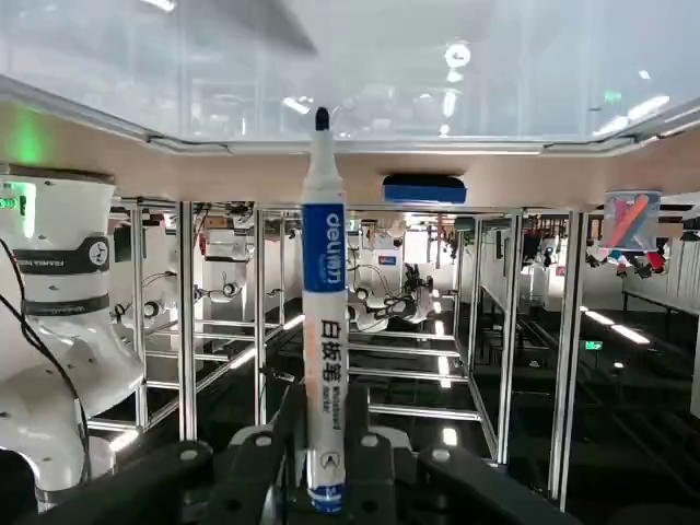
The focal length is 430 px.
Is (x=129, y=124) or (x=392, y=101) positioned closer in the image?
(x=392, y=101)

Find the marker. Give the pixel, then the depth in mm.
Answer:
(326, 327), 132 mm

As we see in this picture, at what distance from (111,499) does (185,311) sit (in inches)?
55.92

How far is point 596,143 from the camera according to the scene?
255 mm

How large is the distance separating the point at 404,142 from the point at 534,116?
0.291ft

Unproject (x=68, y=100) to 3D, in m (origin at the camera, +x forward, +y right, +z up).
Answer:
(0.193, -0.130, 0.077)

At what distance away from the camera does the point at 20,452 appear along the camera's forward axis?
1.956ft

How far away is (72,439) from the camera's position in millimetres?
618

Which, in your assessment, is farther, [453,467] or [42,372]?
[42,372]

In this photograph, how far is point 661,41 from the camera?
0.12m

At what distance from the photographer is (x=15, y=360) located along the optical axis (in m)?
0.61

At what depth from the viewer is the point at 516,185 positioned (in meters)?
0.63

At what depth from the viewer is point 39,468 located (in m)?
0.61

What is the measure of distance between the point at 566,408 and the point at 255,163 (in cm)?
114.1

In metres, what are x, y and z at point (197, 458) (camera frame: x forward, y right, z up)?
(0.102, -0.037, -0.046)

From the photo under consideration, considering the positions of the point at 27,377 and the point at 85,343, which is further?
the point at 85,343

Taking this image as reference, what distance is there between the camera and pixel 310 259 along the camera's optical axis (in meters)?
0.13

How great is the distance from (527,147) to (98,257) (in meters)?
0.64
